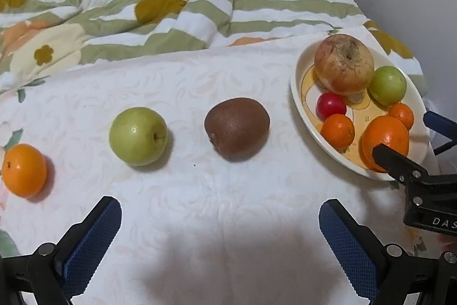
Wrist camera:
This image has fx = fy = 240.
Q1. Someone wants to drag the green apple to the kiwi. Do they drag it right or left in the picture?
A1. right

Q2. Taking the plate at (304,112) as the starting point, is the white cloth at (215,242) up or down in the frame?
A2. down

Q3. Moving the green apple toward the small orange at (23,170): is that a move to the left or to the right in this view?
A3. left

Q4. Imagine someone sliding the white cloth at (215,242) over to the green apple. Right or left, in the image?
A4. left

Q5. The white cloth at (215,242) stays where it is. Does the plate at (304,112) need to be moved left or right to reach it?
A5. left

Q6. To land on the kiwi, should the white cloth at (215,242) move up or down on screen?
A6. up

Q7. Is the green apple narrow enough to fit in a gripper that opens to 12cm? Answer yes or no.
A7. Yes

